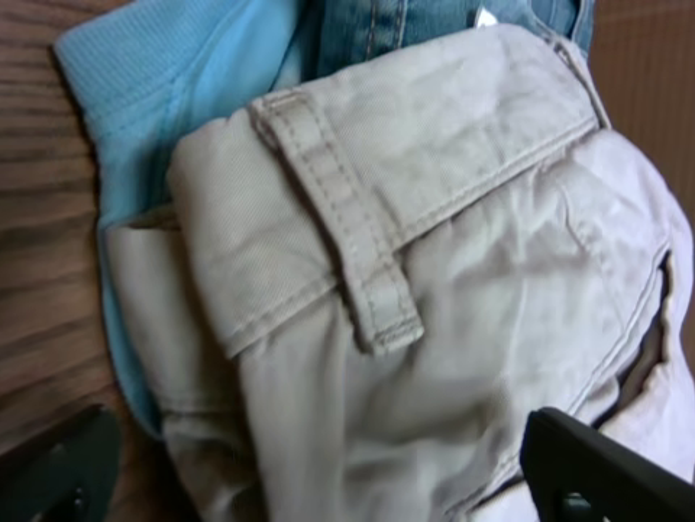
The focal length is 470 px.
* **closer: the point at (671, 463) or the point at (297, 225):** The point at (297, 225).
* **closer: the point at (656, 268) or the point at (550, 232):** The point at (550, 232).
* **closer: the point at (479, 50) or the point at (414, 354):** The point at (414, 354).
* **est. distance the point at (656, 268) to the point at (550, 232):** 6.7 cm.
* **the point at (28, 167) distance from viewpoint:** 9.5 cm.
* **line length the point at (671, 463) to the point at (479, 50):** 14.4 cm.
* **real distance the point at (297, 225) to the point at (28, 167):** 6.1 cm.
